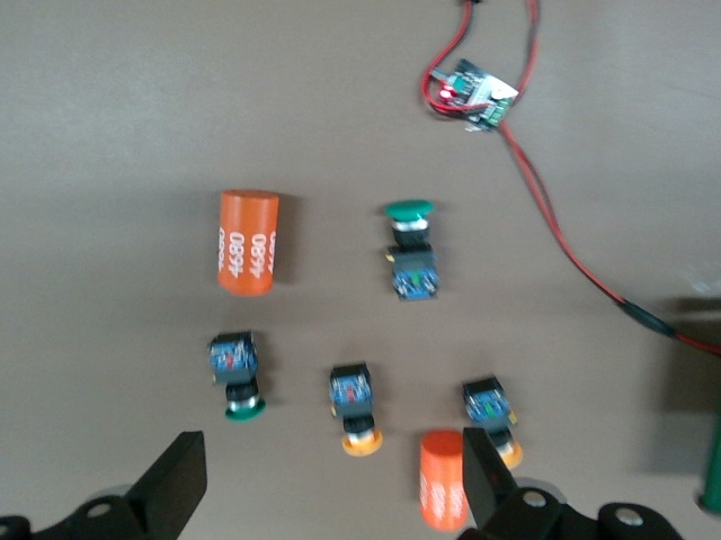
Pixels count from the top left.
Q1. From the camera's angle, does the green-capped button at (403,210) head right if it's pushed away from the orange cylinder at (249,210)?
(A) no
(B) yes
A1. (B)

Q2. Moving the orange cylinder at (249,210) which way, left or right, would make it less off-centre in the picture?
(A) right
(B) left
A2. (A)

